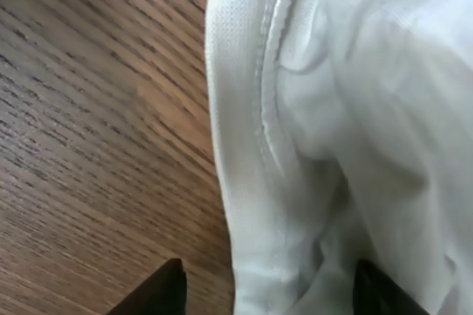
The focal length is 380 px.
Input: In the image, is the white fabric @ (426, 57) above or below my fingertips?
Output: Above.
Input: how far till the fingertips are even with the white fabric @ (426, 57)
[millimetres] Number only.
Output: 16
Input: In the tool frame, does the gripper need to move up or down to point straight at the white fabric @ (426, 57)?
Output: up
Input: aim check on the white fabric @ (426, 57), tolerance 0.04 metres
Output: No.
